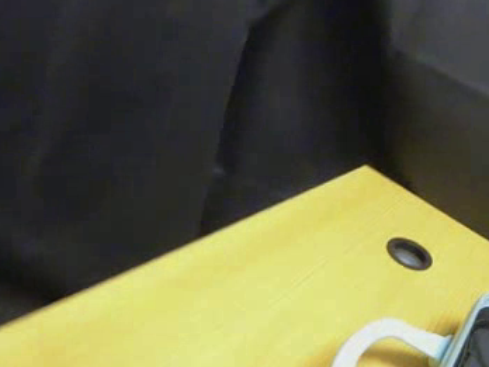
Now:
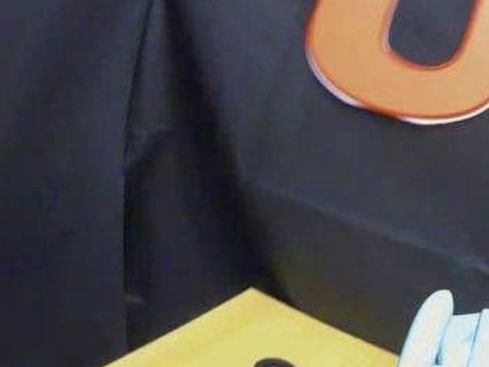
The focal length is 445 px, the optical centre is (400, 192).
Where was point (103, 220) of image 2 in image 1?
[212, 77]
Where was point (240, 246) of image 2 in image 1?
[357, 123]
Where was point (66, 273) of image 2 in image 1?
[153, 132]
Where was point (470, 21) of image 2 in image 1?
out of view
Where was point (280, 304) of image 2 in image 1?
[397, 185]
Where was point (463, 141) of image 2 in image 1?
out of view
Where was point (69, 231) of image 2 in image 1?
[170, 84]
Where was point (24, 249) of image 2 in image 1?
[111, 99]
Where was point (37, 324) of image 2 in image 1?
[101, 189]
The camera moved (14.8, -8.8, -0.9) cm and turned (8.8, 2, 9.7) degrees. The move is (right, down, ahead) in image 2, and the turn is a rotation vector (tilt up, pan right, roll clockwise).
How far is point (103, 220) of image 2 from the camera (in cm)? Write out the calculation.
In image 1: (212, 77)
Lens distortion: too large to triangulate
Depth by eye: about 53.6 cm
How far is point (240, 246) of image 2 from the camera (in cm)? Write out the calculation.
In image 1: (357, 123)
Lens distortion: too large to triangulate
Depth by eye: about 59.4 cm
